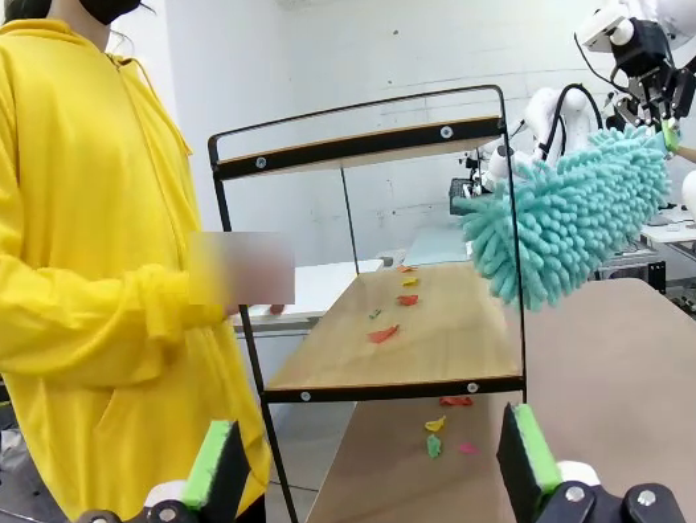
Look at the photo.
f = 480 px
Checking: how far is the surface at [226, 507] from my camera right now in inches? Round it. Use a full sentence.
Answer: The distance between the camera and the surface at [226, 507] comes out to 4 in.
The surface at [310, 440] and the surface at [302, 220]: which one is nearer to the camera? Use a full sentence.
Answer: Between the surface at [310, 440] and the surface at [302, 220], the one that comes first in depth is the surface at [310, 440].
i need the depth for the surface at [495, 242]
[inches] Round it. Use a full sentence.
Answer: The camera depth at the surface at [495, 242] is 12 in.
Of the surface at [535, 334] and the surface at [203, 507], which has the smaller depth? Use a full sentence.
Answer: Comparing the surface at [535, 334] with the surface at [203, 507], the nearer to the camera is the surface at [203, 507].
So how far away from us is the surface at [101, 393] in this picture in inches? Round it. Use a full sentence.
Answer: In camera coordinates, the surface at [101, 393] has a depth of 17 in.
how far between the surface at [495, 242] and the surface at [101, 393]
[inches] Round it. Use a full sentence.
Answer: The segment joining the surface at [495, 242] and the surface at [101, 393] has a length of 15 in.
